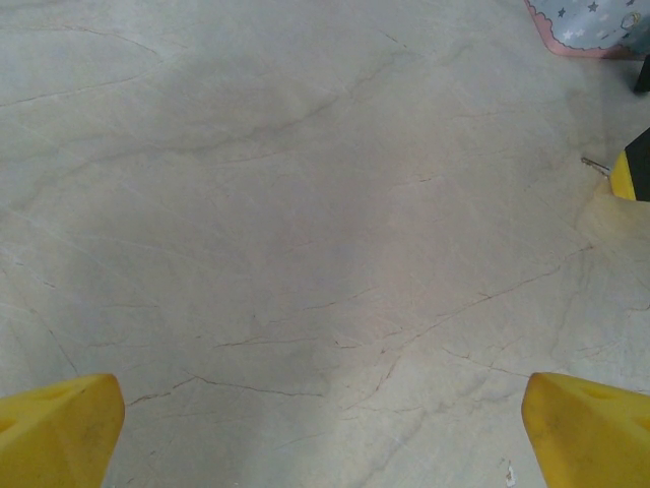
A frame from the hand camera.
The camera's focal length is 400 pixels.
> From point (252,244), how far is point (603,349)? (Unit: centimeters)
22.0 centimeters
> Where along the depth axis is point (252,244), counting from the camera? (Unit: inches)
8.1 inches
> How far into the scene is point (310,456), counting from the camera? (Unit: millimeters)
178 millimeters
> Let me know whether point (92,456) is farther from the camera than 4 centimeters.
yes
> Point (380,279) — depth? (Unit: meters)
0.217 meters
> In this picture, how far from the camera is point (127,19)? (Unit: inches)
9.1 inches
